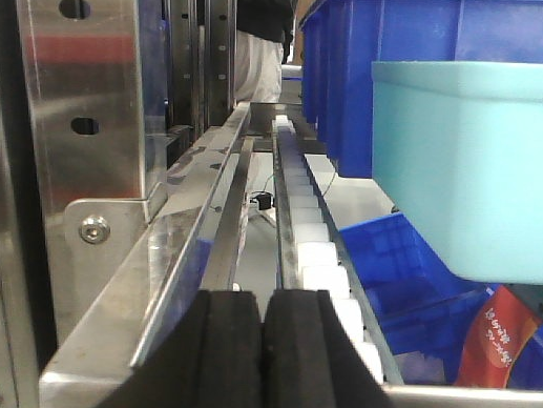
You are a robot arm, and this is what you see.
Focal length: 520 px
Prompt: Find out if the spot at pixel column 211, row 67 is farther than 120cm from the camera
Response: No

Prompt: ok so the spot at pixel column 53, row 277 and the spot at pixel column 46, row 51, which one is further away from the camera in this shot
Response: The spot at pixel column 53, row 277, it's more distant.

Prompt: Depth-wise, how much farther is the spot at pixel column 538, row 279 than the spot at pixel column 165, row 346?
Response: 20.1cm.

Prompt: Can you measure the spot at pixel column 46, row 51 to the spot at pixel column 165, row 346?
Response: Just about 17.1cm.

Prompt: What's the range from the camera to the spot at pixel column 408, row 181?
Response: The camera is 37.3cm from the spot at pixel column 408, row 181.

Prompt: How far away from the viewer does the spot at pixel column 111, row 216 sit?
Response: 24.6cm or so.

